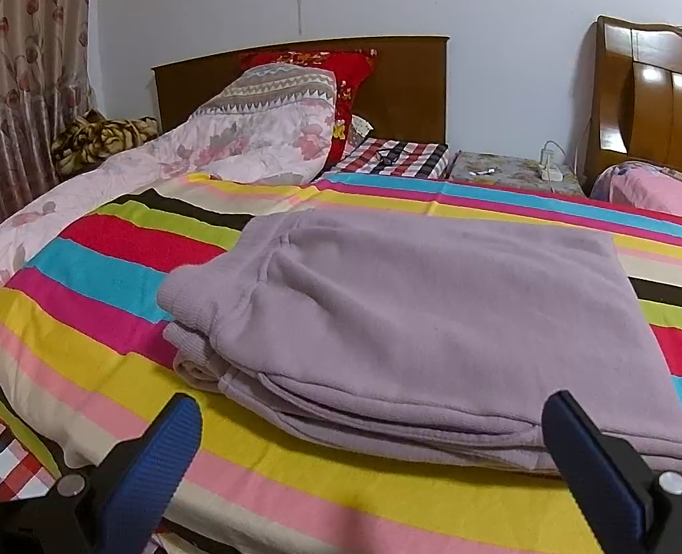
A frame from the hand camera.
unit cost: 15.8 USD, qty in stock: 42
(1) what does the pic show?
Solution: A folded light purple garment lies on a bed with a multicolored striped cover, with a gripper's two fingers at the bottom edge.
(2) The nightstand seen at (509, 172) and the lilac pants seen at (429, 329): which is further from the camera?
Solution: The nightstand.
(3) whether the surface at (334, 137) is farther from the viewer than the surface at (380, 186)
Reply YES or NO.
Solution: YES.
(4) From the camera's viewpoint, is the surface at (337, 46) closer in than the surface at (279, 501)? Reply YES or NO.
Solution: NO.
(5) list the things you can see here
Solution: Folded lilac garment, striped bedspread, pillows, wooden headboards, a nightstand, a curtain and two gripper fingers.
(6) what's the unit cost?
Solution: The unit cost is 15.8 USD.
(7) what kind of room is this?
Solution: It looks like a bedroom.
